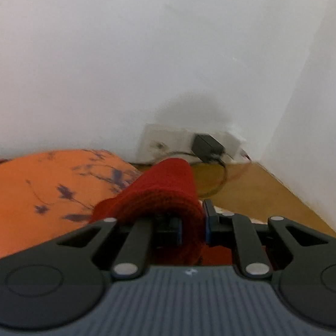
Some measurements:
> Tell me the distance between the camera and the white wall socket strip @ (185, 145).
I'd estimate 49.5 cm.
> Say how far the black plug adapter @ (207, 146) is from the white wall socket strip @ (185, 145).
Just about 5.8 cm.
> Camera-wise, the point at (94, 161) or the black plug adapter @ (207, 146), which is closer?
That's the point at (94, 161).
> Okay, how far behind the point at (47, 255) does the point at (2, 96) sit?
Just about 20.8 cm.
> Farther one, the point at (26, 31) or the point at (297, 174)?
The point at (297, 174).
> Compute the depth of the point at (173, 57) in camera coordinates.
36.8 cm from the camera.
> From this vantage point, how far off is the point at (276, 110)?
The depth is 57.4 cm.
